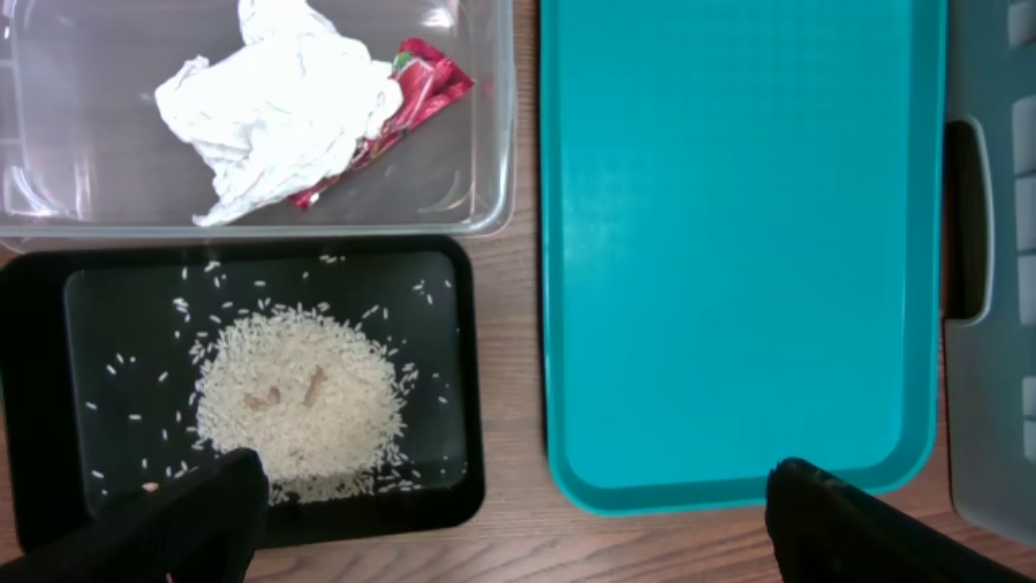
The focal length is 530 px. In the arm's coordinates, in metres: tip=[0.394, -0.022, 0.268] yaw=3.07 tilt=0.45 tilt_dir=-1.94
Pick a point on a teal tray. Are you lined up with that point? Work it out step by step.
Teal tray: pixel (742, 114)
Where the gripper would land: (463, 330)
Offset right in the picture: about 0.200 m
Offset up in the picture: about 0.158 m
Picture right, in the arm's axes = (cos(yaw), sin(yaw)) = (cos(3.07), sin(3.07)) = (-0.997, 0.072)
Picture up, in the arm's axes = (-sin(yaw), cos(yaw)) = (-0.072, -0.997)
Move = offset right * picture right + offset up * picture up = 0.200 * (-0.997, 0.072) + 0.158 * (-0.072, -0.997) = (-0.211, -0.143) m
Goal = tip + move = (0.394, -0.022) + (-0.211, -0.143) = (0.183, -0.165) m
Distance to move = sqrt((-0.211)^2 + (-0.143)^2) = 0.255 m
Lined up (within 0.02 m)? 0.255 >= 0.02, so no
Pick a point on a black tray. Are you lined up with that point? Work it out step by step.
Black tray: pixel (84, 298)
Where the gripper would land: (463, 330)
Offset right in the picture: about -0.241 m
Offset up in the picture: about 0.020 m
Picture right, in the arm's axes = (cos(yaw), sin(yaw)) = (cos(3.07), sin(3.07)) = (-0.997, 0.072)
Picture up, in the arm's axes = (-sin(yaw), cos(yaw)) = (-0.072, -0.997)
Move = offset right * picture right + offset up * picture up = -0.241 * (-0.997, 0.072) + 0.020 * (-0.072, -0.997) = (0.239, -0.037) m
Goal = tip + move = (0.394, -0.022) + (0.239, -0.037) = (0.633, -0.059) m
Distance to move = sqrt(0.239^2 + (-0.037)^2) = 0.242 m
Lined up (within 0.02 m)? 0.242 >= 0.02, so no
